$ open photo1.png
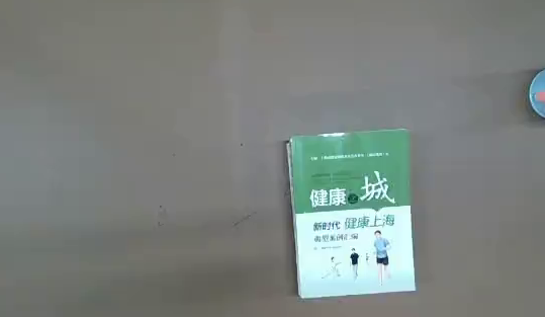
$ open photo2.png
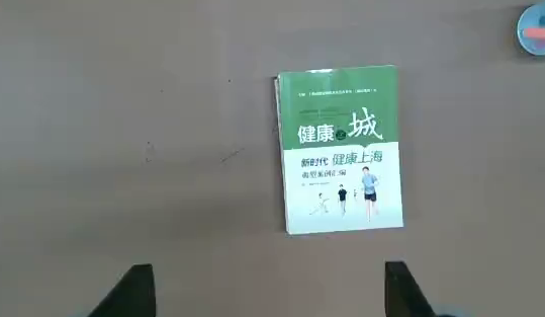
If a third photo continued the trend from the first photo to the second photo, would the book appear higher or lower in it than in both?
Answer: higher
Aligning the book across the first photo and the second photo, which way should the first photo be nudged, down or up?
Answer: up
